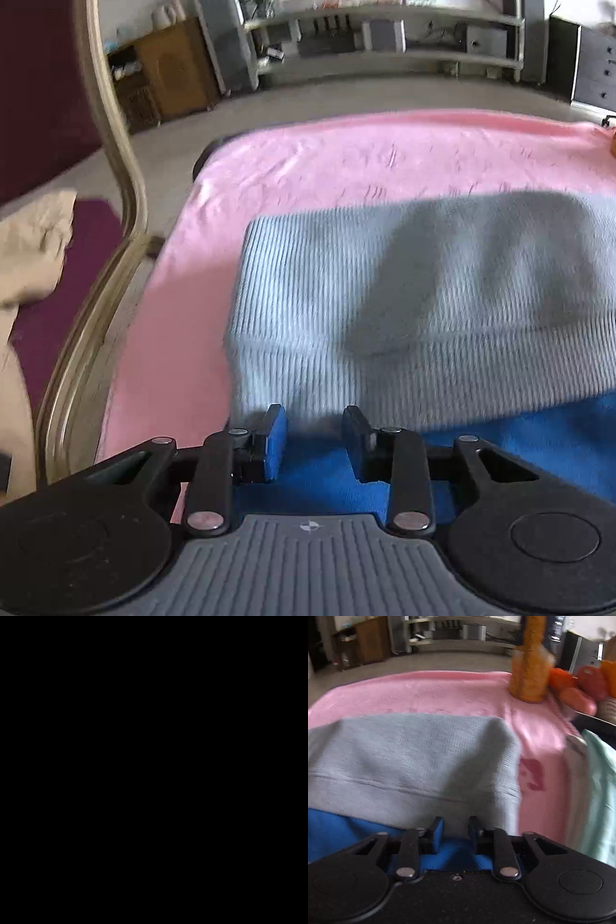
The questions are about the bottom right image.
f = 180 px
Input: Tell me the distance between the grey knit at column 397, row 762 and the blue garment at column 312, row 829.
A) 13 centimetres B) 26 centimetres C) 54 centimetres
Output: A
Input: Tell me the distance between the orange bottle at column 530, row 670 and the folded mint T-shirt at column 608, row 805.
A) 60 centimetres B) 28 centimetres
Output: B
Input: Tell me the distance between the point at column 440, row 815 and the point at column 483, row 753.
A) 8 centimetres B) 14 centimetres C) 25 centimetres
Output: A
